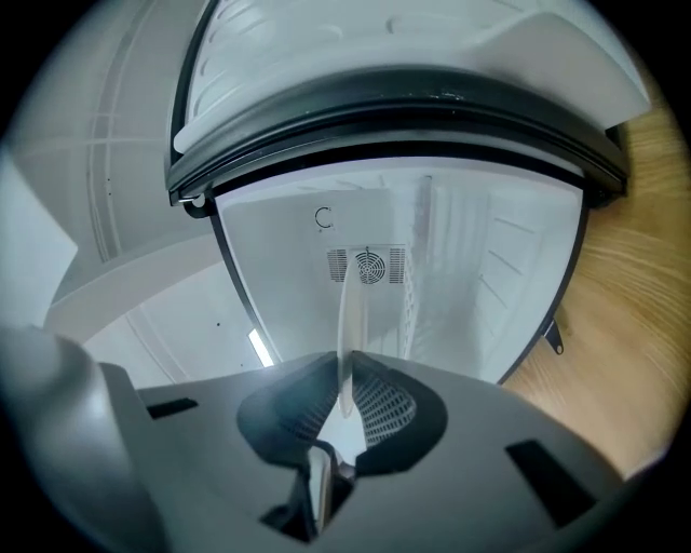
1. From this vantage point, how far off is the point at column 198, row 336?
About 183.4 cm from the camera.
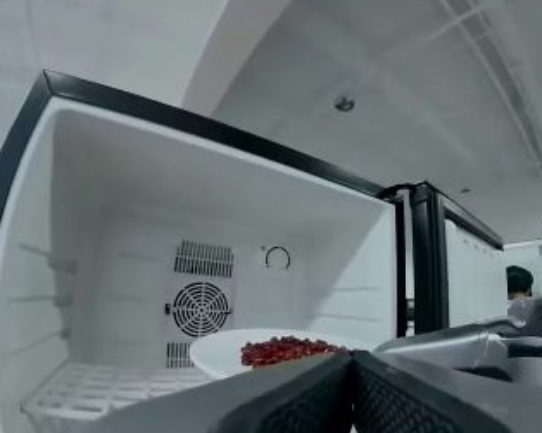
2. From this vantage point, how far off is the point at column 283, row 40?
About 239.4 cm from the camera.
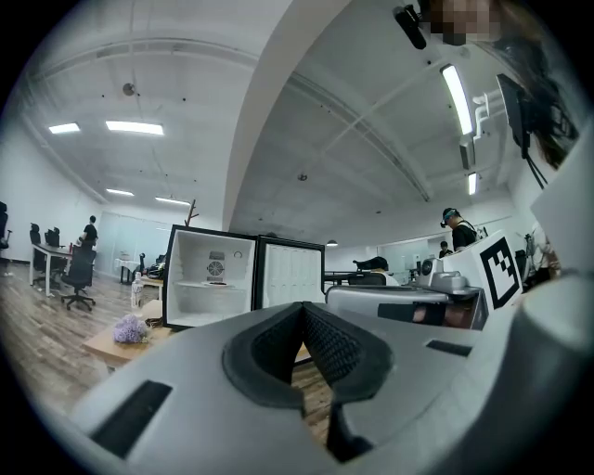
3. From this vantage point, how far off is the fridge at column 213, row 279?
About 69.6 cm from the camera.
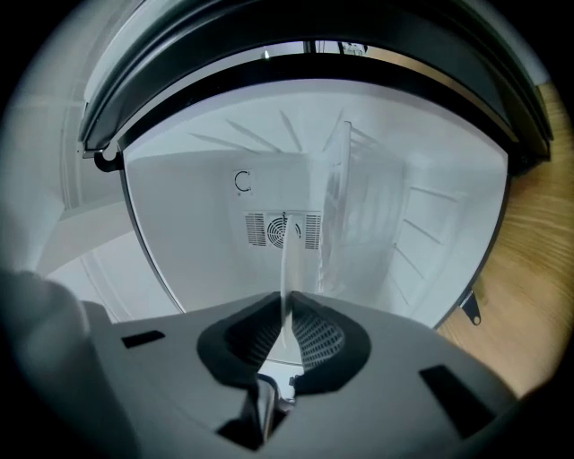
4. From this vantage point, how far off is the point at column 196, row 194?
About 21.0 cm from the camera.
